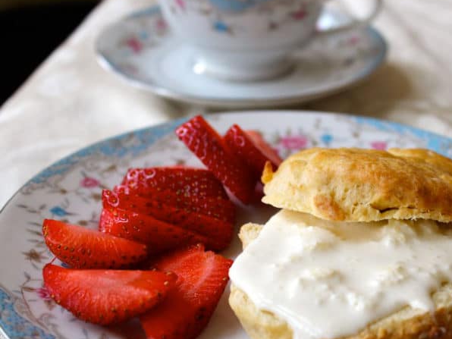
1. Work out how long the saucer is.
About 13.0 cm.
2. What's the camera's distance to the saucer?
About 44.5 cm.
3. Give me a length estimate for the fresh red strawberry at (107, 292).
About 3.4 cm.
